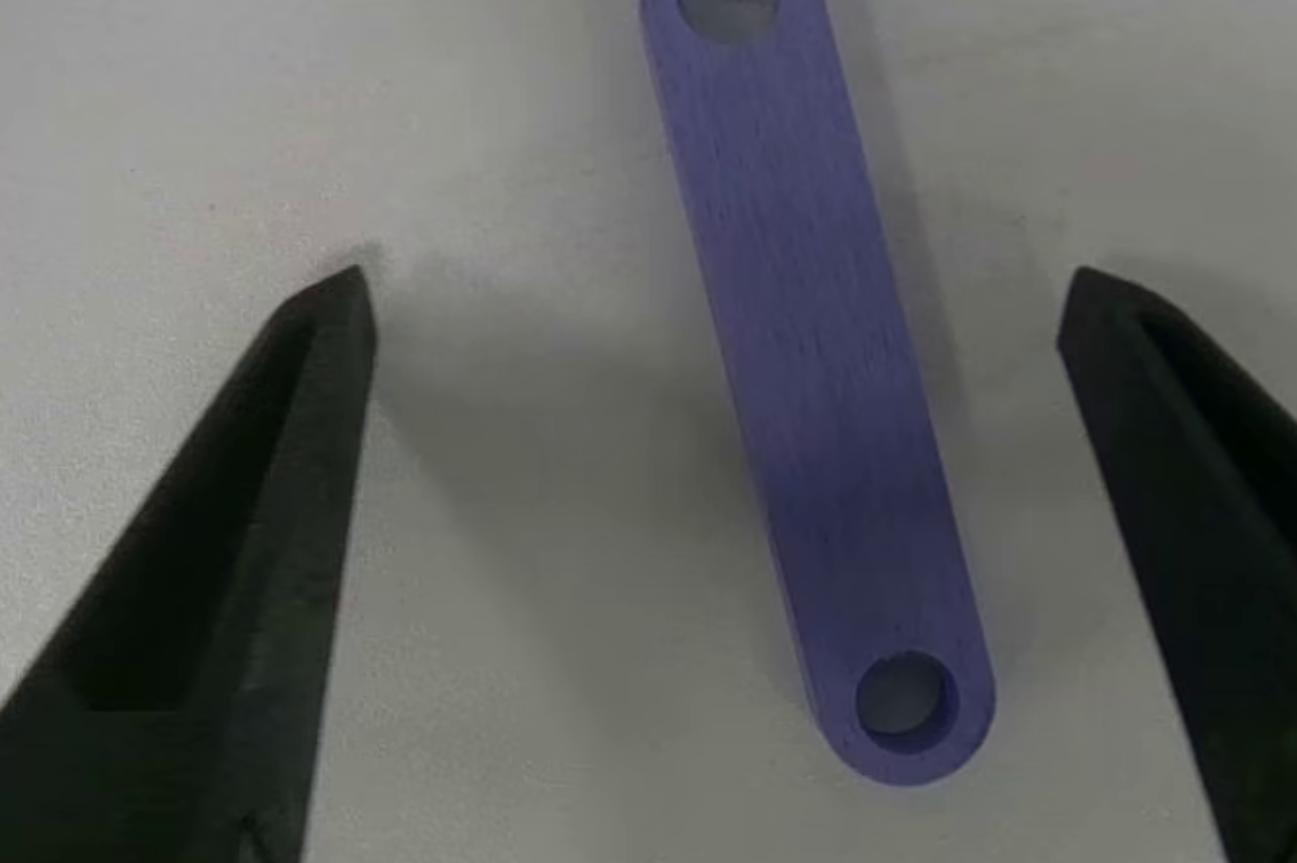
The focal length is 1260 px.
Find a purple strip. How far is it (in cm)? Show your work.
Location: (817, 341)
Edges: (725, 370), (908, 324)
Size in pixels = √((908 - 725)² + (370 - 324)²) = 189 px
True size ≈ 1.9 cm
Depth = focal length · true size / size in pixels = 1260 · 1.9 / 189 = 12.7 cm
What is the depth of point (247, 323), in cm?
13.0
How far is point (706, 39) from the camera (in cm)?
12.9
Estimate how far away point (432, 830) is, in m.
0.129
